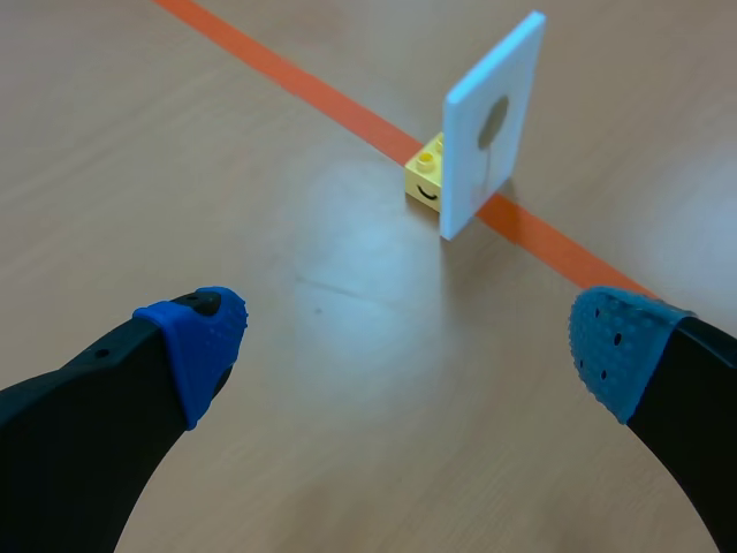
Input: What is the distance between the camera and the yellow brick at pixel (426,179)?
Output: 20.8cm
Input: From this vantage point, how far off is the card at pixel (494,120)?
Output: 17.5cm
Input: Given the point at (548,500) and the point at (159,423), return the one farther from the camera.
Output: the point at (548,500)
Input: Is the point at (443,427) or the point at (160,429) the nearer one?
Output: the point at (160,429)
Input: Quick check: how far is the card at pixel (494,120) from the yellow brick at pixel (426,179)?
Output: 4.3cm
Input: need distance the point at (266,399) to the point at (548,500)
Output: 11.3cm
Input: Report the depth value at the point at (174,96).
Output: 27.0cm
